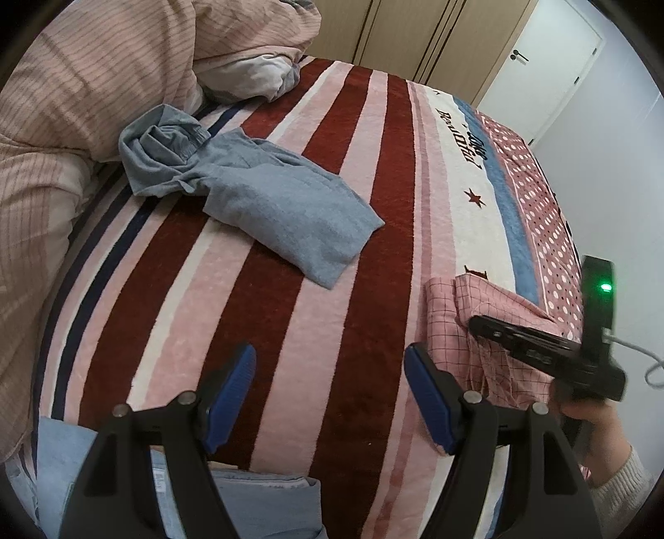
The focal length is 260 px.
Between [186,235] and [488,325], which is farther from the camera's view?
[186,235]

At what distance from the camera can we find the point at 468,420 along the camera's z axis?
0.218 feet

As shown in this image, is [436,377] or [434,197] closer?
[436,377]

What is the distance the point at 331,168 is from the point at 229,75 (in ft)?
1.027

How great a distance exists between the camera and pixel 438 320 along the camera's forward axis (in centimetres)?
27.3

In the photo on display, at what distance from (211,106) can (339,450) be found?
689 millimetres

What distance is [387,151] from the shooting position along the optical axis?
1.484 feet

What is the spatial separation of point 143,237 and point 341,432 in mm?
361

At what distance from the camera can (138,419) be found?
60mm

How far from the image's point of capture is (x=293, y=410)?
0.229m

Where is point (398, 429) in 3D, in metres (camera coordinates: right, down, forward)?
(0.076, 0.165, 0.237)

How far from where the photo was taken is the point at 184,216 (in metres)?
0.316

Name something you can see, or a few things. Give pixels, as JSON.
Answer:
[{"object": "pink striped duvet", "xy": [83, 103]}, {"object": "white door", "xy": [544, 70]}]

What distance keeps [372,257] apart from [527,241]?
396 mm

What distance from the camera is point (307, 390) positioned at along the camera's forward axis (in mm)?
241

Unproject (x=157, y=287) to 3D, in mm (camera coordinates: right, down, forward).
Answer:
(-213, 10, 263)

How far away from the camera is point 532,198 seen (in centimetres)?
52.9

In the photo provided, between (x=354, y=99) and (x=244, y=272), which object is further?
(x=354, y=99)
